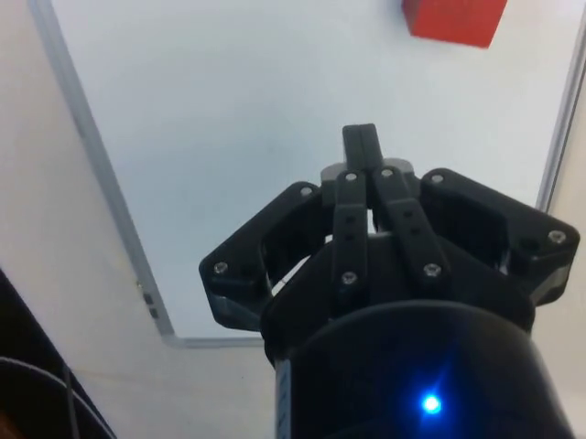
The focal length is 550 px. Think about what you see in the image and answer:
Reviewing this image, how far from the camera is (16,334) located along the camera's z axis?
791mm

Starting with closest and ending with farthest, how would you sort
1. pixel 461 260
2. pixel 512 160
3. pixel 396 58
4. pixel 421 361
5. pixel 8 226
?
pixel 421 361
pixel 461 260
pixel 396 58
pixel 512 160
pixel 8 226

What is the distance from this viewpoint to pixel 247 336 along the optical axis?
2.070ft

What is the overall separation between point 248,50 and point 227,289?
0.286 m

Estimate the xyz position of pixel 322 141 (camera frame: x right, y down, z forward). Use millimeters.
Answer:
(23, -72, 451)

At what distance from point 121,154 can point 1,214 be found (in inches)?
6.29

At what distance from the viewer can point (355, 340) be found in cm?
11.7

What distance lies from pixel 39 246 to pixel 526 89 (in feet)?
1.548

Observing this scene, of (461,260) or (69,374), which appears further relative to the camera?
(69,374)

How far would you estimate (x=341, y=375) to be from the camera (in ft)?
0.365

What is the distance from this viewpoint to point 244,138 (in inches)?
17.91

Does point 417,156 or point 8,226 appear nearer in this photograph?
point 417,156

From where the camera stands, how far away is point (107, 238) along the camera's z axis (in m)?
0.551

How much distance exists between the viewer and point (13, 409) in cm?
90.9

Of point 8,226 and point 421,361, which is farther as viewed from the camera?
point 8,226

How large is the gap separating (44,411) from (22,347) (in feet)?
0.606

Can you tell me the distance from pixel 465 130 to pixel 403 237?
320 mm

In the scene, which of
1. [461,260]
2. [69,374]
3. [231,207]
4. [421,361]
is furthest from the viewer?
[69,374]

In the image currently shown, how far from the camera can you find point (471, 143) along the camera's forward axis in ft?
1.460

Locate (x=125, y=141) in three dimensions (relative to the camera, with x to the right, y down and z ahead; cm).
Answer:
(-14.1, -7.4, 46.7)

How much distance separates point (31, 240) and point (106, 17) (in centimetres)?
26.6

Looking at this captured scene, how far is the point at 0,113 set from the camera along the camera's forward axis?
0.462 metres

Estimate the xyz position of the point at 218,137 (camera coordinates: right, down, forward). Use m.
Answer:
(-0.062, -0.075, 0.456)
